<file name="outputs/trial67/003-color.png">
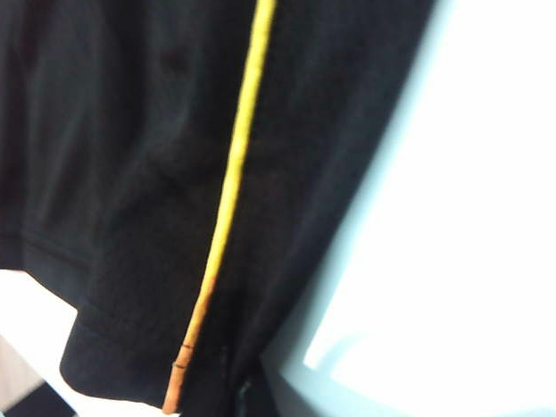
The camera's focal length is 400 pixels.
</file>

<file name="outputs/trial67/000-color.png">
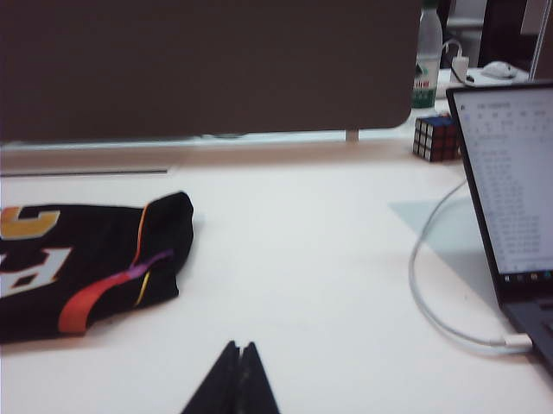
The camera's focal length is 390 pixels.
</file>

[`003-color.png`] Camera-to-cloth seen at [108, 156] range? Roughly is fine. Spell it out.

Thirteen centimetres

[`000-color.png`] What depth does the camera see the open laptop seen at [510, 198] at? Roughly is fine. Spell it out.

Thirty-five centimetres

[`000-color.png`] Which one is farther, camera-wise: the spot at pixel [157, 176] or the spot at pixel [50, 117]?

The spot at pixel [50, 117]

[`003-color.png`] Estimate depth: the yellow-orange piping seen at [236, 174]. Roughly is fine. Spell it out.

Ten centimetres

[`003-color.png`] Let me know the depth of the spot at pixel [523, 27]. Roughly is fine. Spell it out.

Six centimetres

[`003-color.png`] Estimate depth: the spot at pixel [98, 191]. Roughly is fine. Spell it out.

Fourteen centimetres

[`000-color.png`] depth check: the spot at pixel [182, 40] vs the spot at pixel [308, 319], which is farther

The spot at pixel [182, 40]

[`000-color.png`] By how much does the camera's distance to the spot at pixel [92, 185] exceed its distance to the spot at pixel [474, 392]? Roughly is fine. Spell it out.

Thirty-four centimetres

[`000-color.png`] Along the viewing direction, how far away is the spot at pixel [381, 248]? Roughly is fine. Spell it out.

Forty-two centimetres

